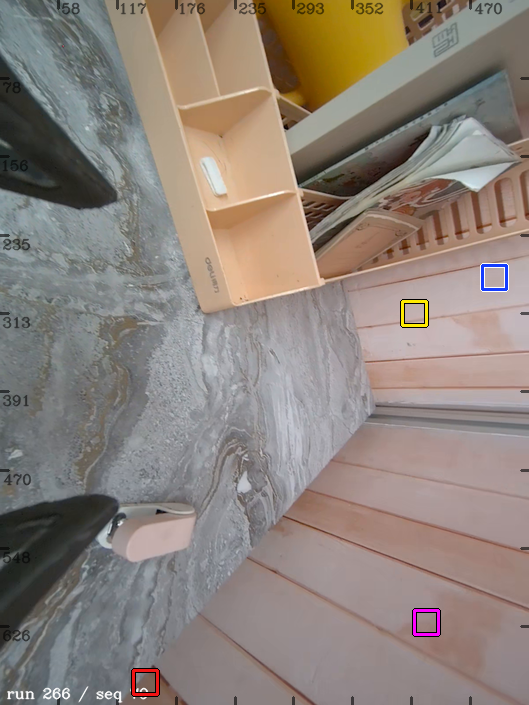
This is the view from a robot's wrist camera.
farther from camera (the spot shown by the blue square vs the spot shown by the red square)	The spot shown by the blue square
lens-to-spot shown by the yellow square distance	501 mm
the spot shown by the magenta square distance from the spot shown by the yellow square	403 mm
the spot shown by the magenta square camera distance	256 mm
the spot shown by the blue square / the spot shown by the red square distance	592 mm
